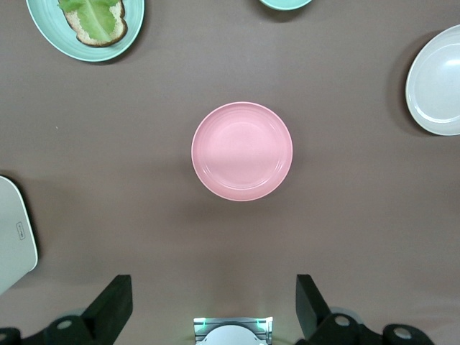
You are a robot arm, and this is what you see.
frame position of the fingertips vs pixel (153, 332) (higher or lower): higher
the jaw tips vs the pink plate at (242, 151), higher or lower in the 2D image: lower
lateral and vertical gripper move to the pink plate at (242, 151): right by 3.0 cm and up by 7.6 cm
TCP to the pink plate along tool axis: 41.0 cm
